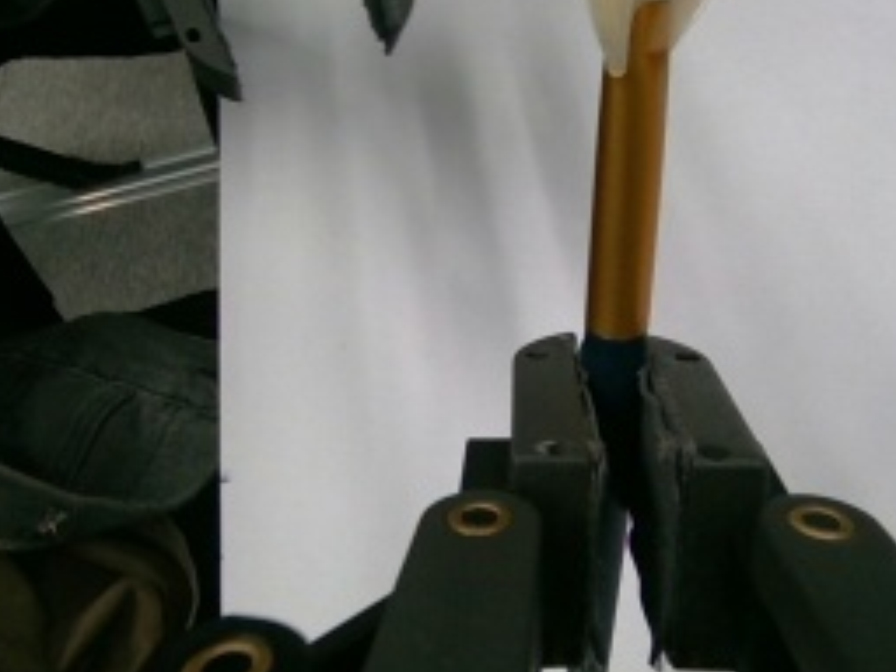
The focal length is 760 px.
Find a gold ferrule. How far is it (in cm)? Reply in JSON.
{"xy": [635, 92], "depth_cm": 8.3}
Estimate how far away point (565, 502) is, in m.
0.077
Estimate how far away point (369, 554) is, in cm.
22.7
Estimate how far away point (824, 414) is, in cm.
23.0
